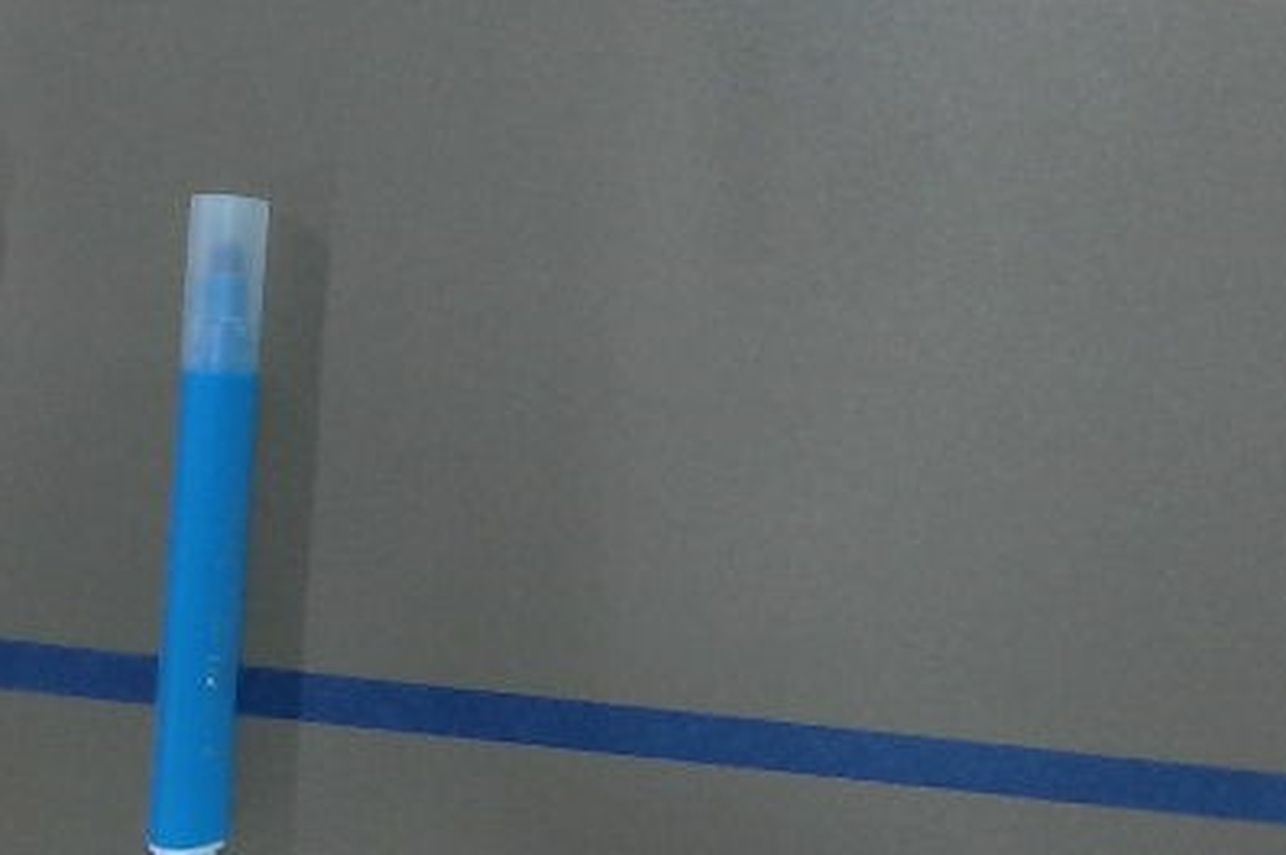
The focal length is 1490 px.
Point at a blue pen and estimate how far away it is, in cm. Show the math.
Pixel: (225, 254)
Opposite edges: (171, 532), (248, 537)
Apparent size = √((248 - 171)² + (537 - 532)²) = 77 px
Actual size ≈ 1.5 cm
Distance = focal length × actual size / apparent size = 1490 × 1.5 / 77 = 29.0 cm
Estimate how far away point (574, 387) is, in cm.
30.6
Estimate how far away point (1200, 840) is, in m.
0.298
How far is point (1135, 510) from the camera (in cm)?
30.1
